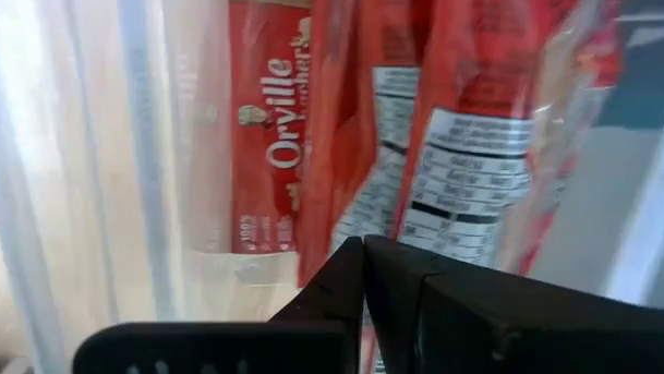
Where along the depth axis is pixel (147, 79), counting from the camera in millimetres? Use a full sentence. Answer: The distance from the camera to pixel (147, 79) is 190 millimetres.
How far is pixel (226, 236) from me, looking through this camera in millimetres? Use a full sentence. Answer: From where the picture was taken, pixel (226, 236) is about 227 millimetres away.
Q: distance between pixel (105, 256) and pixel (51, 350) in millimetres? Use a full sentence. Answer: From pixel (105, 256) to pixel (51, 350) it is 74 millimetres.
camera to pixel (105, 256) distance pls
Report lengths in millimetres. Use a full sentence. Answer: From the viewpoint of this photo, pixel (105, 256) is 211 millimetres away.
